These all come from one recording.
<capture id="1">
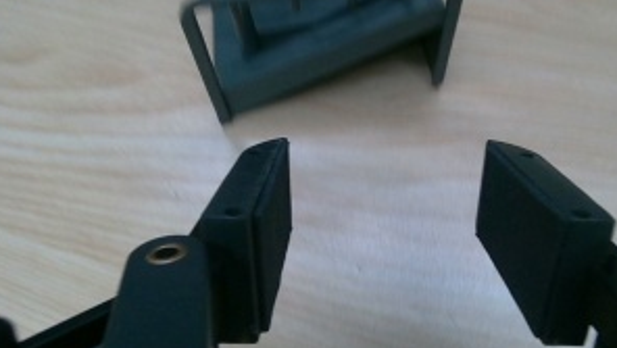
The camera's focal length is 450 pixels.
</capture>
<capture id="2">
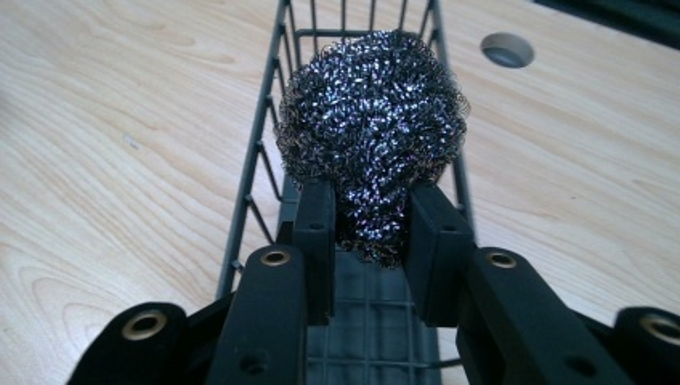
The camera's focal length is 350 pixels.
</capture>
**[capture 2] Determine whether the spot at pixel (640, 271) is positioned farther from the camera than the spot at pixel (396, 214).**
Yes.

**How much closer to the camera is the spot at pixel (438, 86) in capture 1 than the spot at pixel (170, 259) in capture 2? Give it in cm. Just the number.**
3.9

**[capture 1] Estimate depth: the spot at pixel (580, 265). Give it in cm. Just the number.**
7.1

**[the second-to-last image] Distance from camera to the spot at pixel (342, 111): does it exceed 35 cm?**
No.

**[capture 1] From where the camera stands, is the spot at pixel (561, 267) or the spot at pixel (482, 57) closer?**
spot at pixel (561, 267)

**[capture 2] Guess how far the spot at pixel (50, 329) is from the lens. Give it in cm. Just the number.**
20.8

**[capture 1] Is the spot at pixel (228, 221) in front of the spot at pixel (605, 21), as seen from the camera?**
Yes.

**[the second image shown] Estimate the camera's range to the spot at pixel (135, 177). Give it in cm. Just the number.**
25.9

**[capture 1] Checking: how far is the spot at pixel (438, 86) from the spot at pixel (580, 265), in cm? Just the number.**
13.0

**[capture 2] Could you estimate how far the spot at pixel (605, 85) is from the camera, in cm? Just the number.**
30.2

